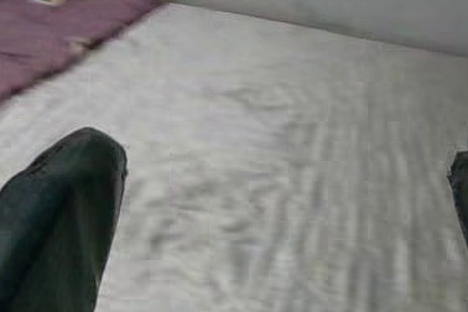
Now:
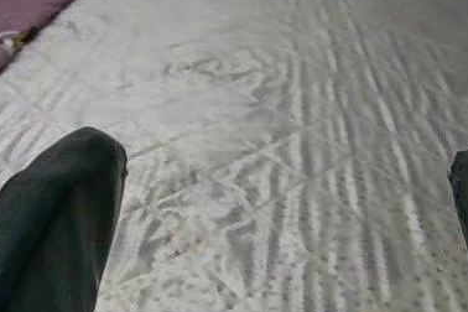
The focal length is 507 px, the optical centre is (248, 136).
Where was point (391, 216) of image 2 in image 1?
[383, 255]
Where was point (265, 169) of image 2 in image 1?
[276, 193]
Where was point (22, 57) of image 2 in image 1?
[86, 62]
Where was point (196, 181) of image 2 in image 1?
[212, 192]
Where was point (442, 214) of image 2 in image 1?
[433, 261]
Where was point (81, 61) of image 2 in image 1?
[135, 73]
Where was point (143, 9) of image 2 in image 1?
[199, 37]
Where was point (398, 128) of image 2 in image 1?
[409, 179]
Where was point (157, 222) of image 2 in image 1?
[171, 220]
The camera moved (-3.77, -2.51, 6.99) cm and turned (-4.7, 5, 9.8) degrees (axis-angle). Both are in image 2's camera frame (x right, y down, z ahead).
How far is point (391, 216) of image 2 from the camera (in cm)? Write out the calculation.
Match in image 1: (383, 255)
Lens distortion: small
Without the rotation = (383, 255) rotated by (4.7, -5, -9.8) degrees = (349, 190)
Parallax in x = 349 - 391 = -42 px
Pixels from centre = 349 - 248 = 101 px
Depth = (focal length * move right - pixels from centre * move ahead) / parallax = (507 * (-3.77) - 101 * 6.99) / (-42) = (-1911.39 - 705.99) / (-42) = -2617.38 / (-42) = 62.3 cm
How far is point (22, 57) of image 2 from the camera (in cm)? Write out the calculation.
Match in image 1: (86, 62)
Lens distortion: small
Without the rotation = (86, 62) rotated by (4.7, -5, -9.8) degrees = (19, 50)
Parallax in y = 50 - 57 = -7 px, too small to triangulate
Estimated depth: about 97.4 cm
